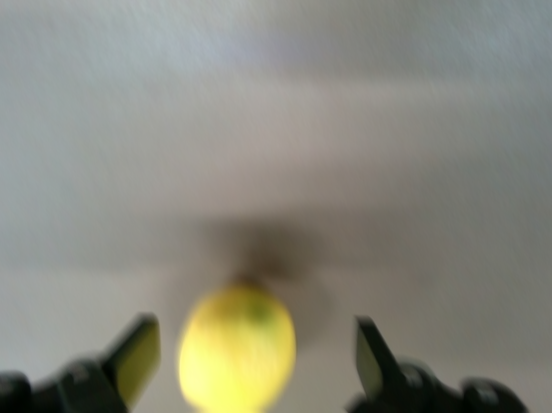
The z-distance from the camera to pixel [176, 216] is 7.5 in.
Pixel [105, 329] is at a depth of 9.3 in.
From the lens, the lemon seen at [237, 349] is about 6.2 in away.
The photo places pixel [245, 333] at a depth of 6.2 in.
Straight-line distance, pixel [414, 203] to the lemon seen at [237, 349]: 4.5 in.
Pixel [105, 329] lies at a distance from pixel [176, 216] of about 4.5 in.
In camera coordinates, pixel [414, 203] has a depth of 6.8 in.
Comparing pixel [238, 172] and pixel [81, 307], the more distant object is pixel [81, 307].
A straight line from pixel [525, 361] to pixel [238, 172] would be 8.7 in long.
